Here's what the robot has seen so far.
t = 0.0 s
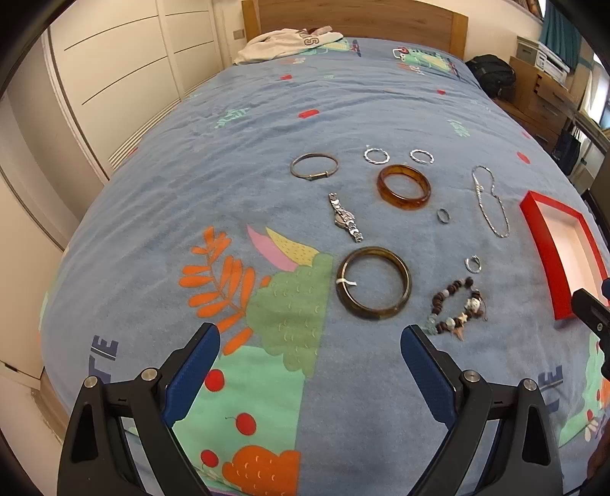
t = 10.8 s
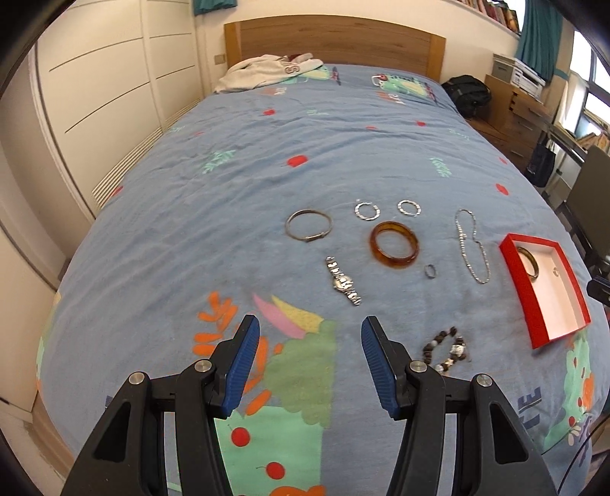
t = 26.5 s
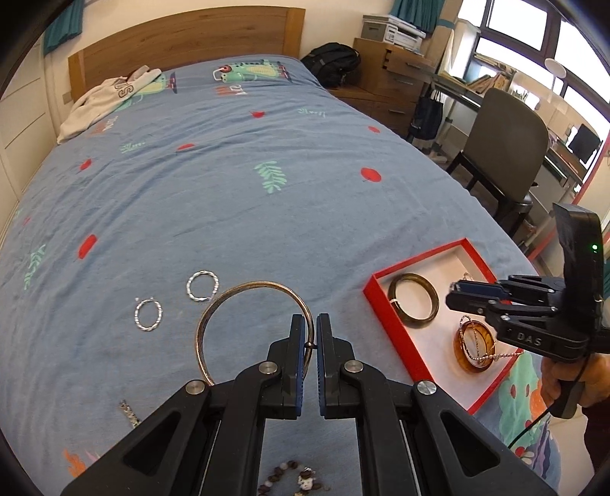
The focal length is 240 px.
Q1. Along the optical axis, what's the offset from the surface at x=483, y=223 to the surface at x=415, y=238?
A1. approximately -6.8 centimeters

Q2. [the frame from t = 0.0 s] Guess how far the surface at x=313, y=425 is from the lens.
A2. approximately 16.1 centimeters

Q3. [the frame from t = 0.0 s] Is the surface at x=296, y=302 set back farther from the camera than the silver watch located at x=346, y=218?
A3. no

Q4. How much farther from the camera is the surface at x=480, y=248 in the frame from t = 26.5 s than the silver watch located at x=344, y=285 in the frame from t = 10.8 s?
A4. 6.5 centimeters

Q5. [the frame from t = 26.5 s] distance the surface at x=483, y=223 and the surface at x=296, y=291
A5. approximately 45.3 centimeters

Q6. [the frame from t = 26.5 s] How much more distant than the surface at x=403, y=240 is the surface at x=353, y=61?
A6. approximately 76.3 centimeters

